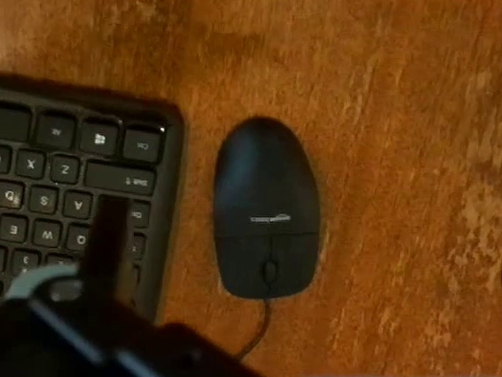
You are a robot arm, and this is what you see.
Prompt: What does the mouse measure across?
Response: About 6.1 cm across.

Prompt: How long is the mouse in actual size?
Response: close to 10.9 cm

Prompt: Report the depth value at the mouse.
Response: Depth: 39.1 cm.

